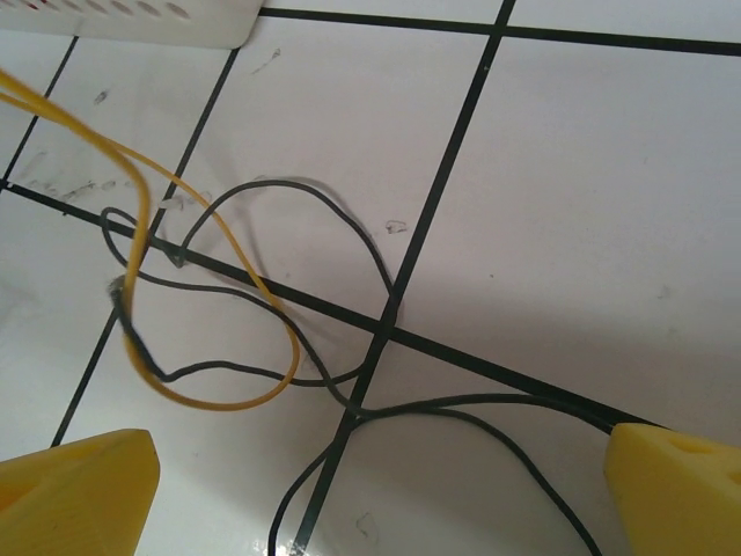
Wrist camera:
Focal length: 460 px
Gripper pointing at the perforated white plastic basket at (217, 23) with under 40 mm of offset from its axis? no
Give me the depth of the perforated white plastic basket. about 164 mm
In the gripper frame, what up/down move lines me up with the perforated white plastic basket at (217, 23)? 83 mm up
